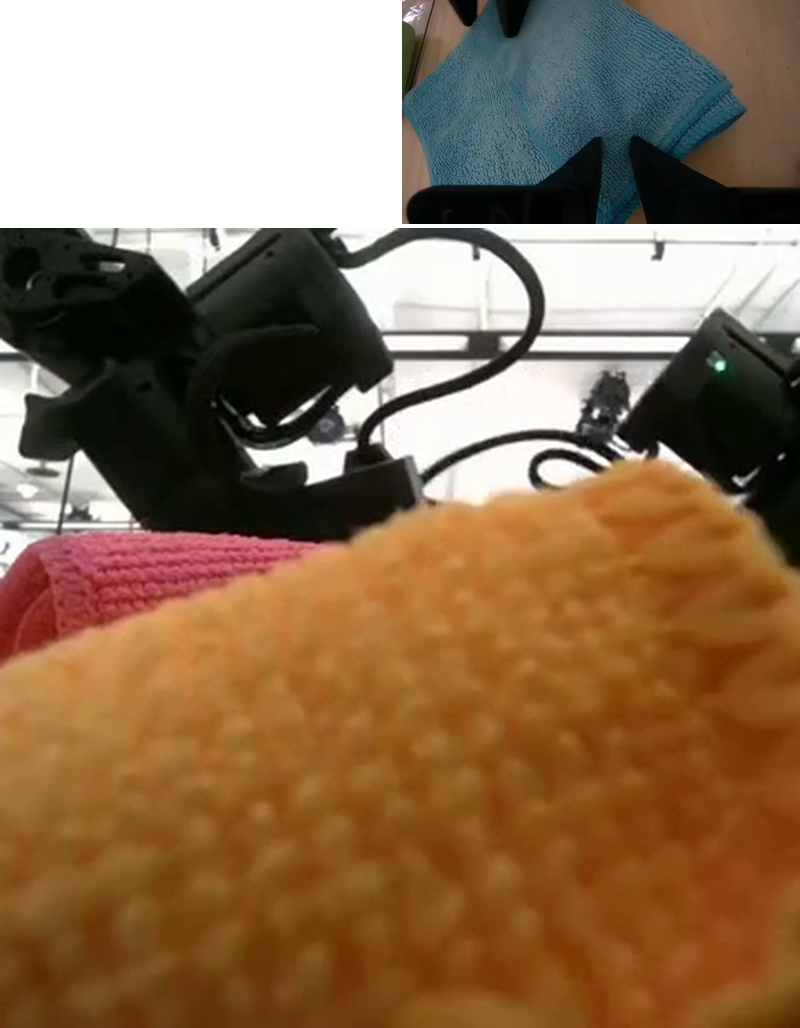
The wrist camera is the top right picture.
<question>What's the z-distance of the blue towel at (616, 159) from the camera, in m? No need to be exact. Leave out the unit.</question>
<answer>0.11</answer>
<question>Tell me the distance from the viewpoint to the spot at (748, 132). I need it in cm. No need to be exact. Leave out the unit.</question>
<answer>9</answer>
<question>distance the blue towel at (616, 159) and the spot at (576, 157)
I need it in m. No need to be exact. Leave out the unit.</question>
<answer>0.03</answer>
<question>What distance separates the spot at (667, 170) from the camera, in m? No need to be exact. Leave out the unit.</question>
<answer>0.07</answer>
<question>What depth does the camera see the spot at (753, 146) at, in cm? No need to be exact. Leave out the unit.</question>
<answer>9</answer>
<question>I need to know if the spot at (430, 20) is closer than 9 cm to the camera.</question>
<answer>Nope.</answer>
